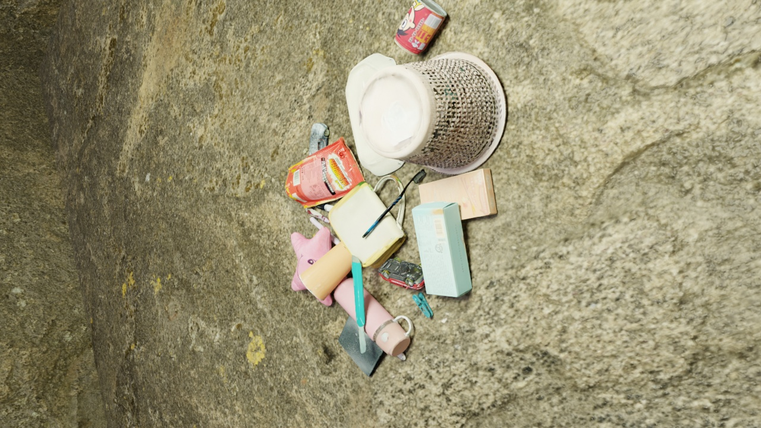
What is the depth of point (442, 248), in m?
0.991
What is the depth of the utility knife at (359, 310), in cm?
113.6
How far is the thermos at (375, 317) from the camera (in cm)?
116.9
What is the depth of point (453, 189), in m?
1.012
